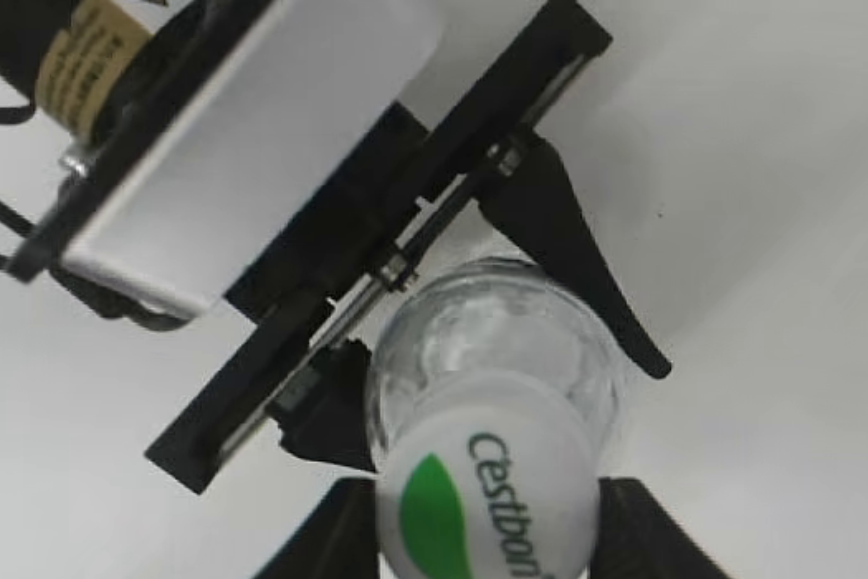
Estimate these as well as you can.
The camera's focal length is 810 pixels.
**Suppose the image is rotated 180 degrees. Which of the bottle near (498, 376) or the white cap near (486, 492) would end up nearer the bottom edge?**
the bottle

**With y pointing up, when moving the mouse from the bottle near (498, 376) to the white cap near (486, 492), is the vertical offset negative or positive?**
negative

